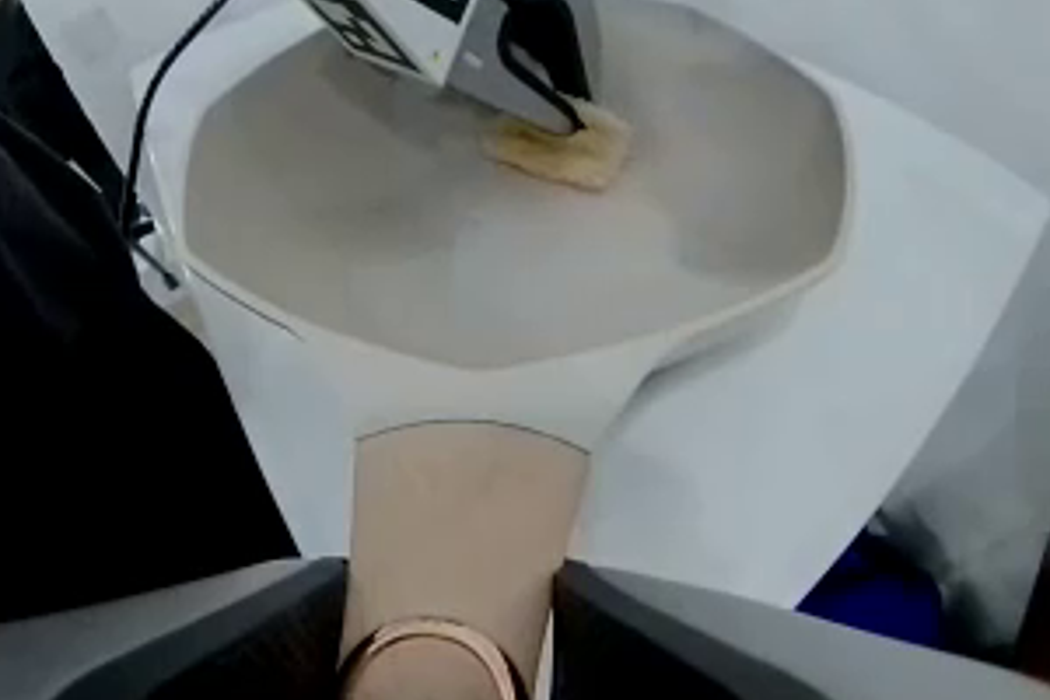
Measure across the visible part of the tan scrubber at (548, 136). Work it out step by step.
Physical span ≈ 8.4 cm
Endpoints: (499, 124), (628, 157)
Span in the image = √((628 - 499)² + (157 - 124)²) = 133 px
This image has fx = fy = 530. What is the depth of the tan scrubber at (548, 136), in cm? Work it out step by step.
Distance = focal length × physical span / span in the image = 530 × 8.4 / 133 = 33.5 cm
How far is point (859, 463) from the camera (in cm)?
15.5
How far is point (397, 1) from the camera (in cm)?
18.2
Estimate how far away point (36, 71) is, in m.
1.225
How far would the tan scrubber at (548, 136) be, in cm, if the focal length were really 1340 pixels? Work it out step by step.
Distance = focal length × physical span / span in the image = 1340 × 8.4 / 133 = 84.6 cm
